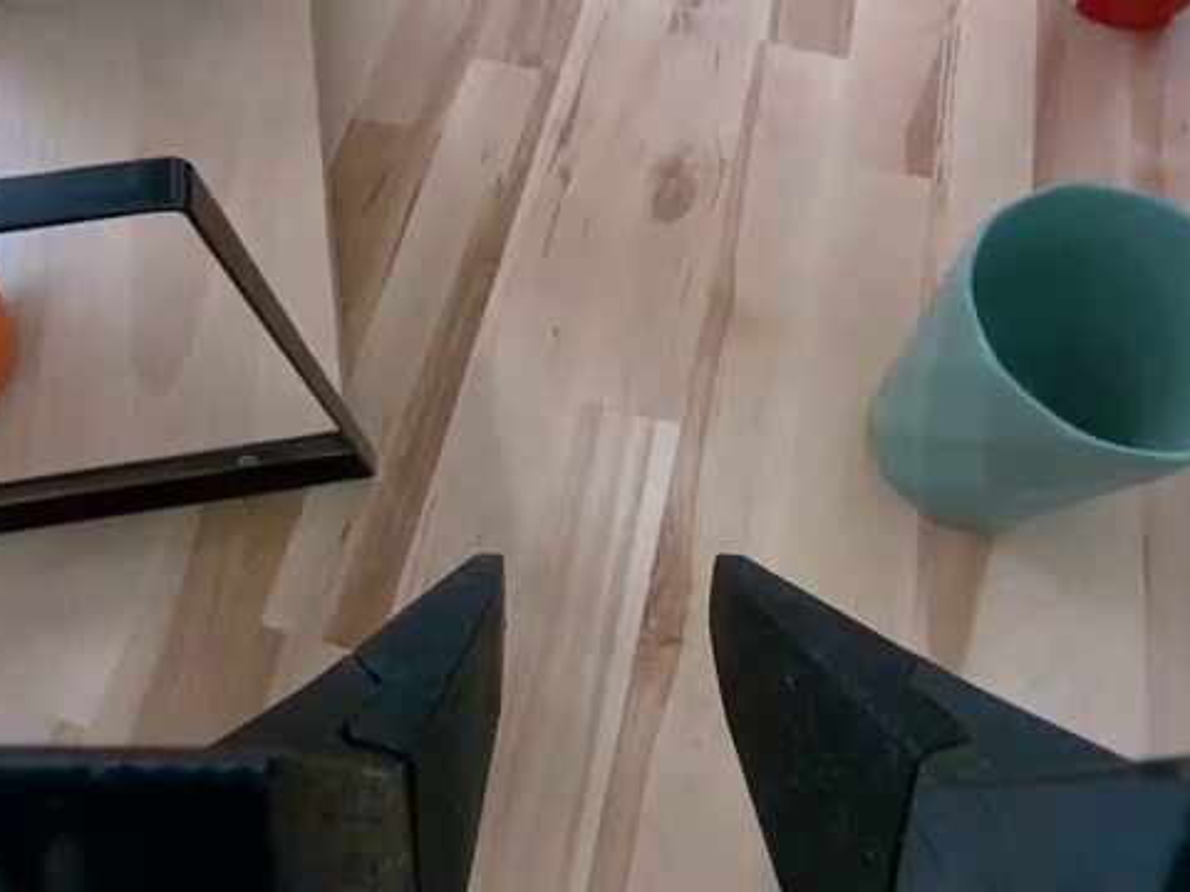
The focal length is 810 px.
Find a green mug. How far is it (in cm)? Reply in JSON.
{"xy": [1099, 362], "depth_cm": 27.7}
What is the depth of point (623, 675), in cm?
28.1
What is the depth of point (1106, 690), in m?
0.279
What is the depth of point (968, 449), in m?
0.248
